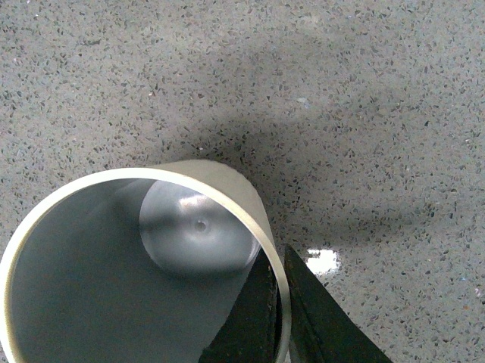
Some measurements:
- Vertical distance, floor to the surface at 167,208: 1.7 cm
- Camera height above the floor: 17.8 cm
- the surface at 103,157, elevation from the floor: 0.0 cm
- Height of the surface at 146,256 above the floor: 2.1 cm
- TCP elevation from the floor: 7.7 cm
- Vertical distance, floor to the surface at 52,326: 9.3 cm
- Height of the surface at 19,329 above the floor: 10.3 cm
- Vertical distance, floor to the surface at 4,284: 10.7 cm
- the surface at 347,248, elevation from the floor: 0.0 cm
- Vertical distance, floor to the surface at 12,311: 10.4 cm
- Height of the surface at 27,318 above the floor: 10.0 cm
